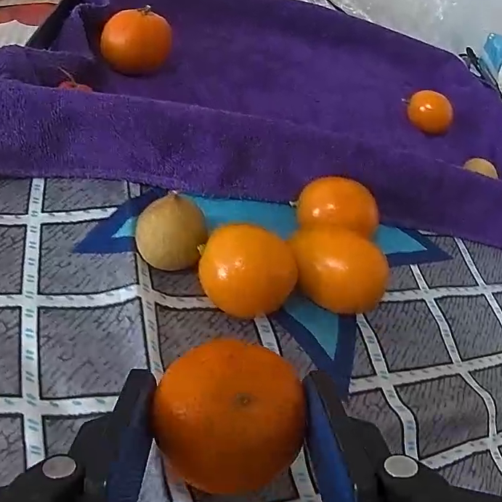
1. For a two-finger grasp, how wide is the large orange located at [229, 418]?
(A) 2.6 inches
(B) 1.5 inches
B
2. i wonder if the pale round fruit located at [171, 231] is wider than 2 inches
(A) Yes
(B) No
B
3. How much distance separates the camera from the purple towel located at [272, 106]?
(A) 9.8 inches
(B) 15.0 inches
A
